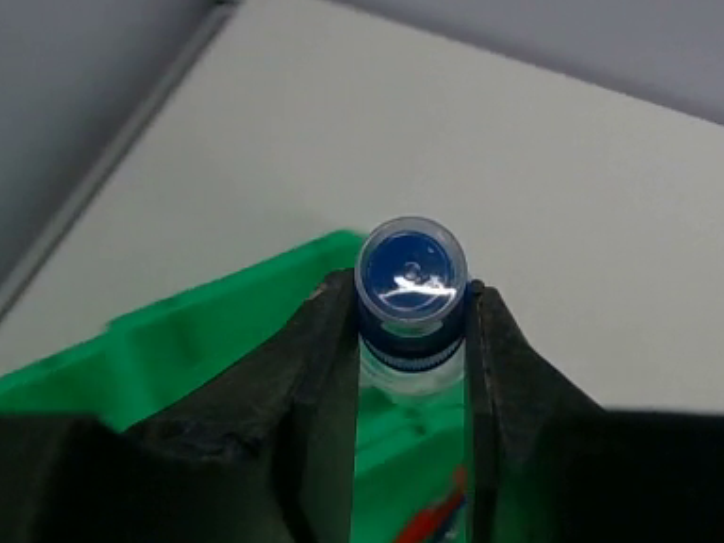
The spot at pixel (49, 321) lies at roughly 50.2cm from the camera.
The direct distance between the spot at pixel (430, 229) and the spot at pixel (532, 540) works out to 8.3cm.
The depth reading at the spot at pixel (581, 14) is 54.9cm.
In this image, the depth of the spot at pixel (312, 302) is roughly 12.9cm.
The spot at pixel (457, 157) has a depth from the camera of 56.0cm.
